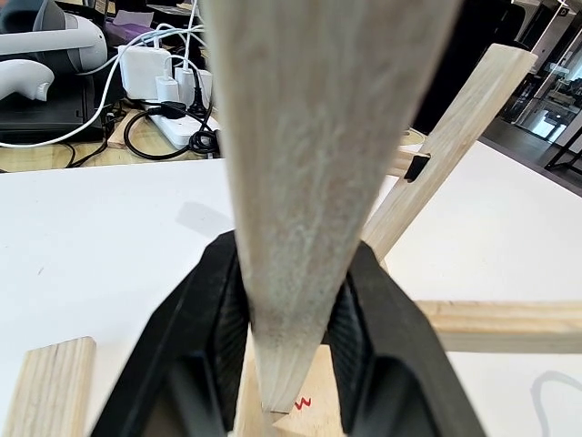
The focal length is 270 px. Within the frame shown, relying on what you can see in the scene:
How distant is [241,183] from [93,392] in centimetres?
20.7

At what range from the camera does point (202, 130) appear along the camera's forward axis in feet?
1.401

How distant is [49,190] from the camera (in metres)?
0.298

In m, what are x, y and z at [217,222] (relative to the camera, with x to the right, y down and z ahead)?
(-0.083, -0.003, 0.323)

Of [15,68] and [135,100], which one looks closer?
[15,68]

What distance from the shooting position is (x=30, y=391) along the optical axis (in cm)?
15.5

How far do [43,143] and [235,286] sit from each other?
438 mm

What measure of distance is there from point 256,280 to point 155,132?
47.3 cm

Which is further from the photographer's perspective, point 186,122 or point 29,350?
point 186,122

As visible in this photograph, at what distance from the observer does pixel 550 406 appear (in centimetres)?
24.4

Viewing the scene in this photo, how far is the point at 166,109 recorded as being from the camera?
1.488 ft

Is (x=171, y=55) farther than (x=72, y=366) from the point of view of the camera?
Yes

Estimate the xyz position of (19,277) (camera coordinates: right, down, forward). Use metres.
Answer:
(-0.215, 0.042, 0.219)

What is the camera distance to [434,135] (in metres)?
0.177

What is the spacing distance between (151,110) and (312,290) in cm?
49.1

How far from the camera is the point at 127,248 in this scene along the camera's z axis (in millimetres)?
264

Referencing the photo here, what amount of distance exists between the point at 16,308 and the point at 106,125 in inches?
12.02

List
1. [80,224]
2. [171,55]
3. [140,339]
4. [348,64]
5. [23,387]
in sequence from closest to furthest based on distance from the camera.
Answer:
1. [348,64]
2. [140,339]
3. [23,387]
4. [80,224]
5. [171,55]

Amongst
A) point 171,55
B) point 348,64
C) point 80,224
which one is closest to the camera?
point 348,64

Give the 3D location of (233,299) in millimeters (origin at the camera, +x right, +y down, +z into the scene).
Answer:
(-13, 17, 63)

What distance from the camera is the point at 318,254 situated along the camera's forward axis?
0.058 metres

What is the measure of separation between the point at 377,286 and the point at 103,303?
23.6cm

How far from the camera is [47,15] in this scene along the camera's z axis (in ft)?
1.365
